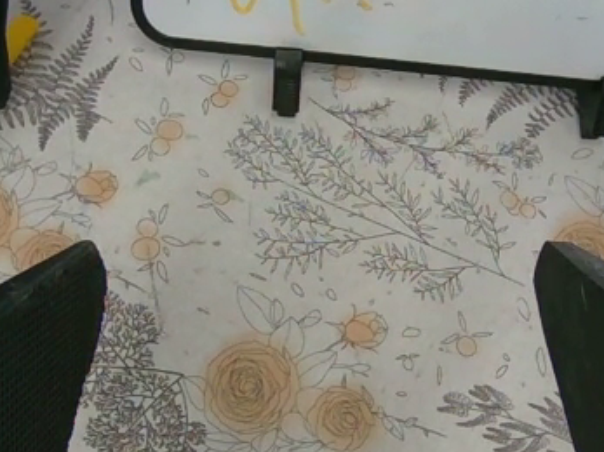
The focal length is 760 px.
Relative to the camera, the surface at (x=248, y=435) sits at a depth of 0.32 m.
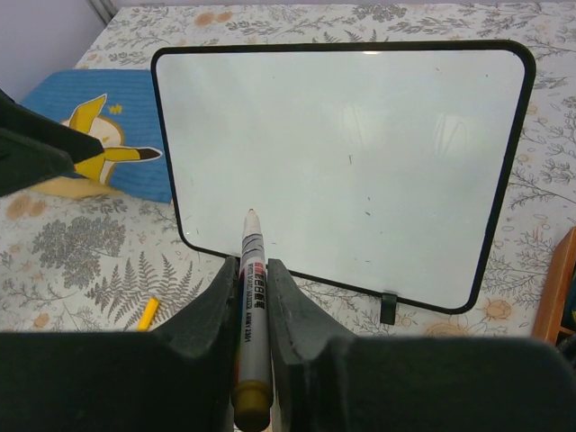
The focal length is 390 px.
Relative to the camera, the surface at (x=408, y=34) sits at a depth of 0.56 m.
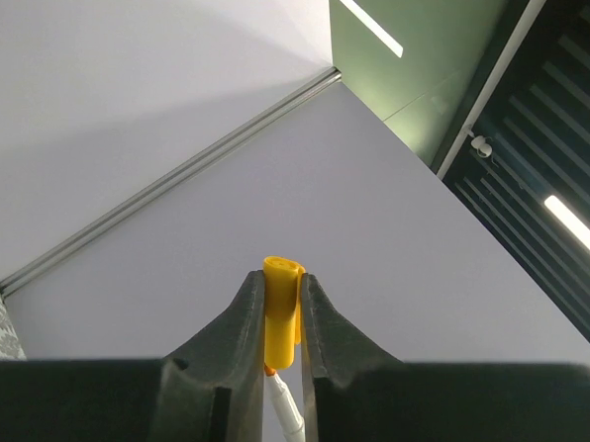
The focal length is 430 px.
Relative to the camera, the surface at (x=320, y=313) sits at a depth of 0.10 m.
